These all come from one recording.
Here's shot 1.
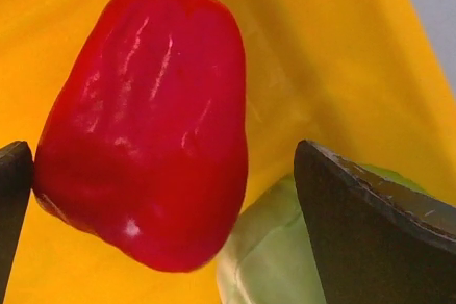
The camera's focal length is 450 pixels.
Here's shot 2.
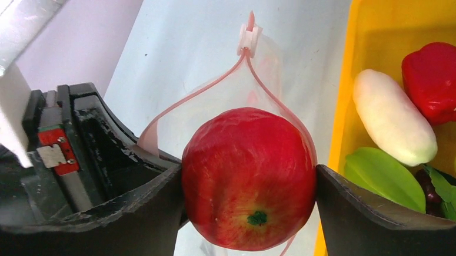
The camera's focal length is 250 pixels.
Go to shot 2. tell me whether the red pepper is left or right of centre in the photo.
right
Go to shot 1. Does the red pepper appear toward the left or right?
left
